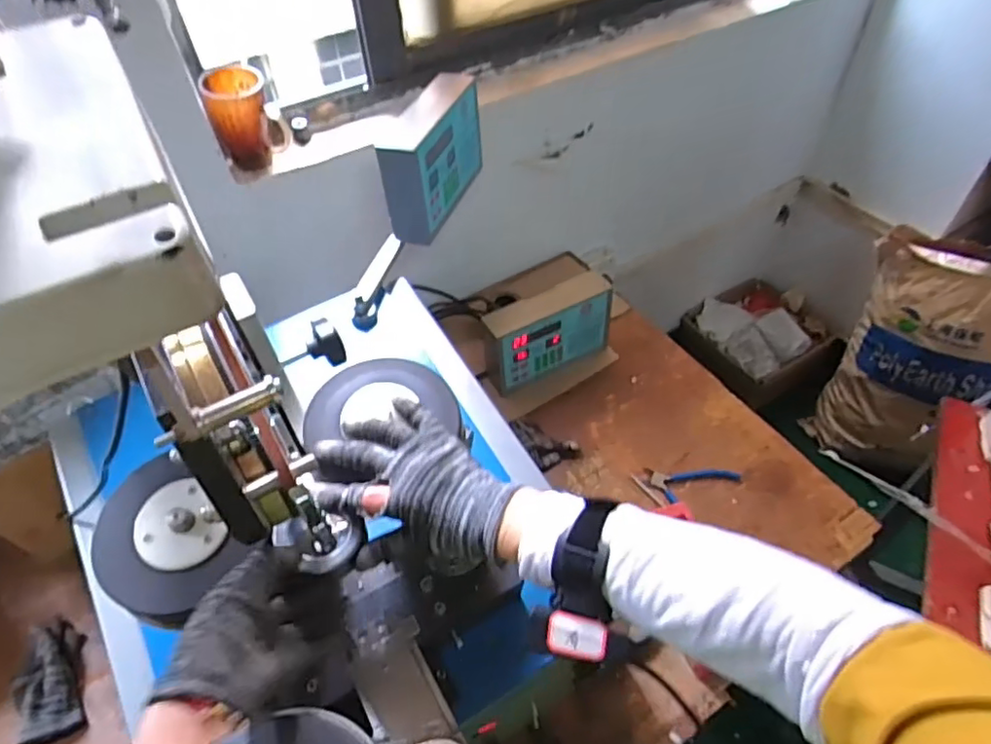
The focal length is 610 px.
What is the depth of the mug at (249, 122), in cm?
85.6
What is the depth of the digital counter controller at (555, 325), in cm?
107.7
